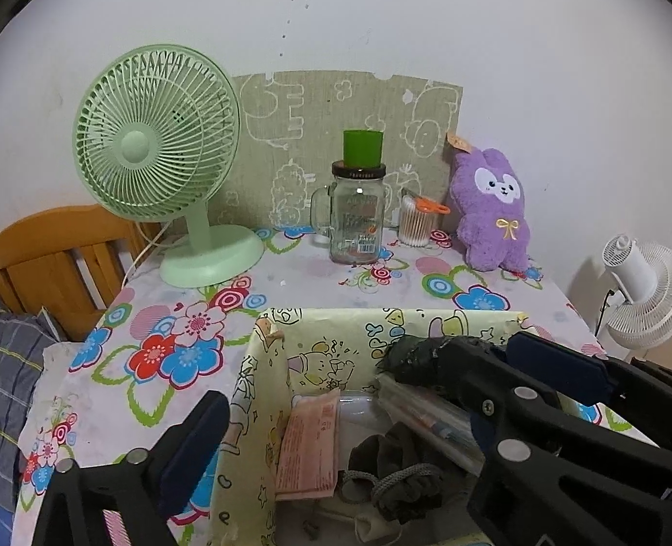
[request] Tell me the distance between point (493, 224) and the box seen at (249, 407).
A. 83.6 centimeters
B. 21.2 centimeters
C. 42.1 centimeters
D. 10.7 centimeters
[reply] C
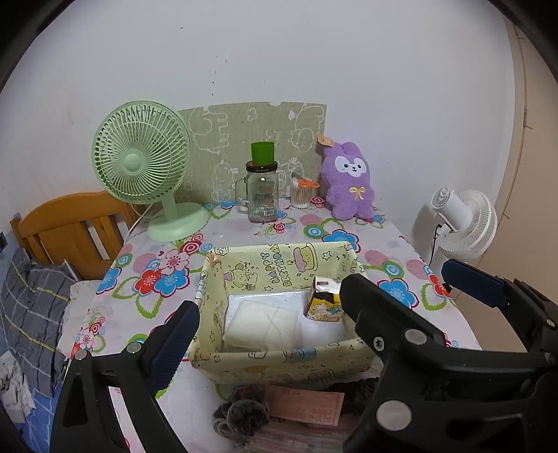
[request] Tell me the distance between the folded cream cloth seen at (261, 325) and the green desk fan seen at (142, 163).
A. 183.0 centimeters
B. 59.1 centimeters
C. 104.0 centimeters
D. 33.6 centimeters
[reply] D
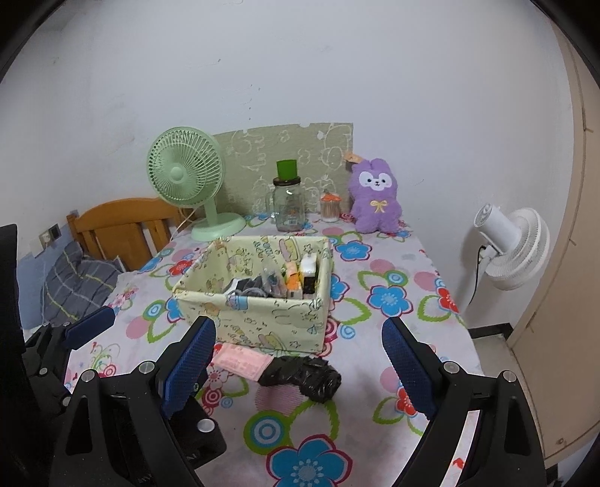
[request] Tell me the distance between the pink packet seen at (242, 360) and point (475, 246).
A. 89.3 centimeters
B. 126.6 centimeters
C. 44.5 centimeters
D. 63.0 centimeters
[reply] A
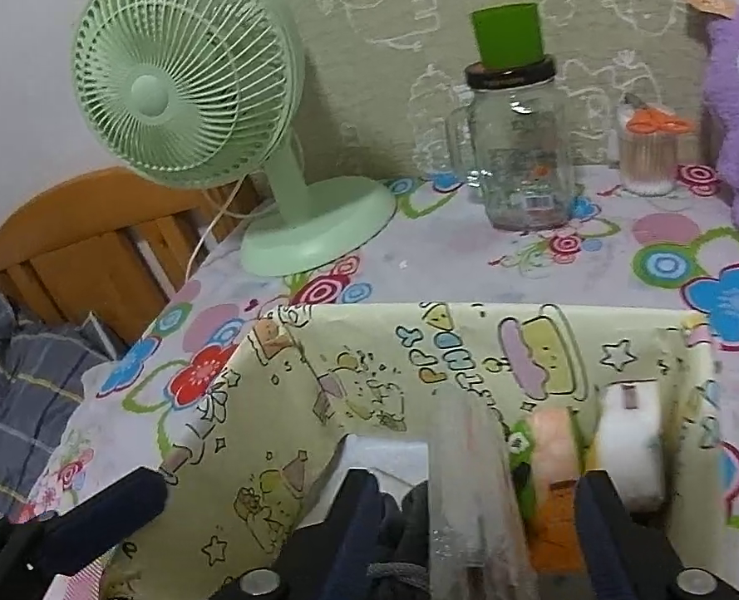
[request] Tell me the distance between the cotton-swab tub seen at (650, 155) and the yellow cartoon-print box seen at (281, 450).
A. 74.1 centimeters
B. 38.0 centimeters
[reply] B
